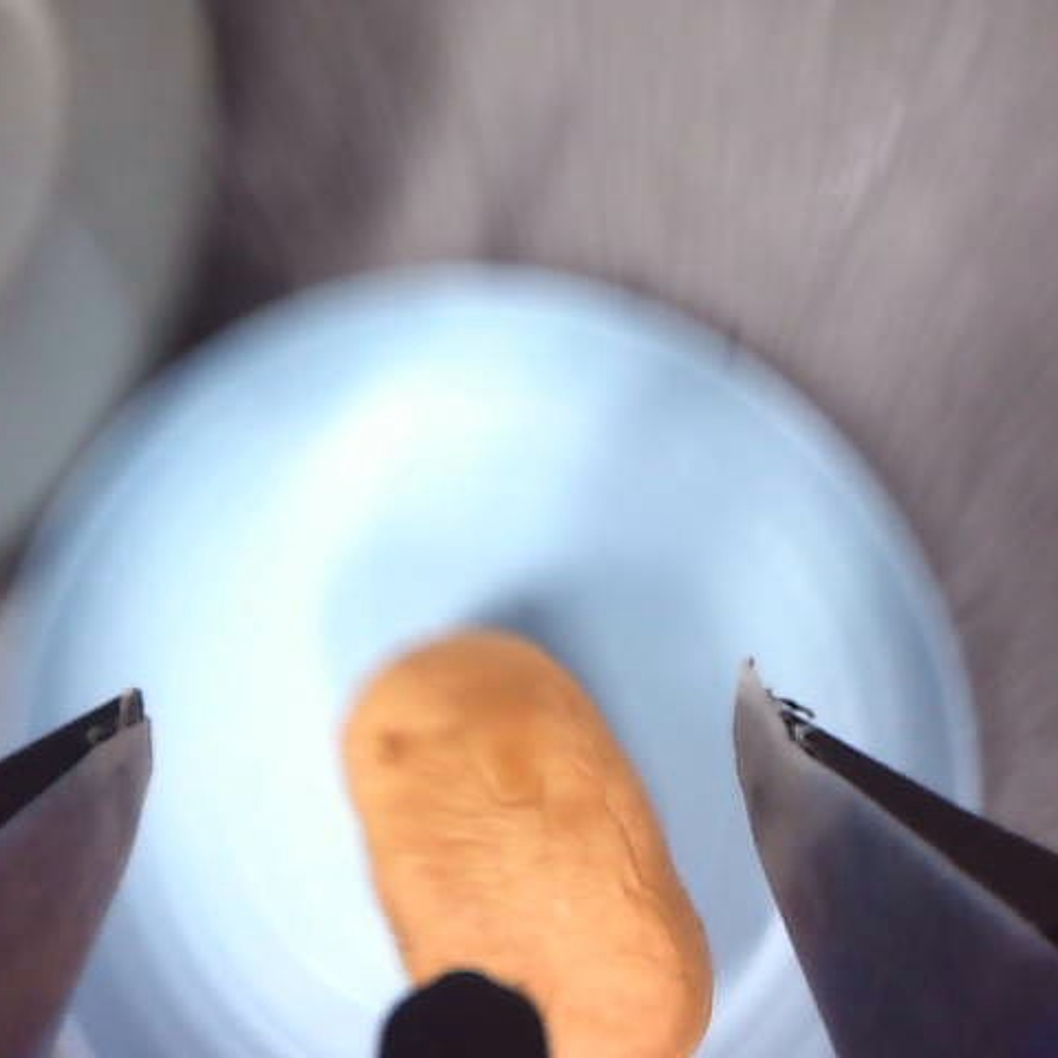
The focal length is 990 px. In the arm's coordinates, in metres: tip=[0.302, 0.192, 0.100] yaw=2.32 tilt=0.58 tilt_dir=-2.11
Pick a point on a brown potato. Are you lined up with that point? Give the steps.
Brown potato: at (521, 858)
Where the gripper would land: (484, 717)
Offset right in the picture ≈ 0.007 m
Offset up in the picture ≈ -0.023 m
Picture right, in the arm's axes = (cos(yaw), sin(yaw)) = (cos(2.32), sin(2.32)) = (-0.681, 0.732)
Picture up, in the arm's axes = (-sin(yaw), cos(yaw)) = (-0.732, -0.681)
Move = offset right × picture right + offset up × picture up = 0.007 × (-0.681, 0.732) + (-0.023) × (-0.732, -0.681) = (0.012, 0.021) m
Goal = tip + move = (0.302, 0.192) + (0.012, 0.021) = (0.314, 0.213) m
Length of the move = √(0.012² + 0.021²) = 0.024 m
Lined up (within 0.02 m)? 0.024 ≥ 0.02, so no
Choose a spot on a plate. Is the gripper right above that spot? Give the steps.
Plate: at (417, 452)
Where the gripper would land: (484, 717)
Offset right in the picture ≈ -0.021 m
Offset up in the picture ≈ 0.059 m
Picture right, in the arm's axes = (cos(yaw), sin(yaw)) = (cos(2.32), sin(2.32)) = (-0.681, 0.732)
Picture up, in the arm's axes = (-sin(yaw), cos(yaw)) = (-0.732, -0.681)
Move = offset right × picture right + offset up × picture up = -0.021 × (-0.681, 0.732) + 0.059 × (-0.732, -0.681) = (-0.029, -0.056) m
Goal = tip + move = (0.302, 0.192) + (-0.029, -0.056) = (0.273, 0.136) m
Length of the move = √((-0.029)² + (-0.056)²) = 0.063 m
Lined up (within 0.02 m)? 0.063 ≥ 0.02, so no
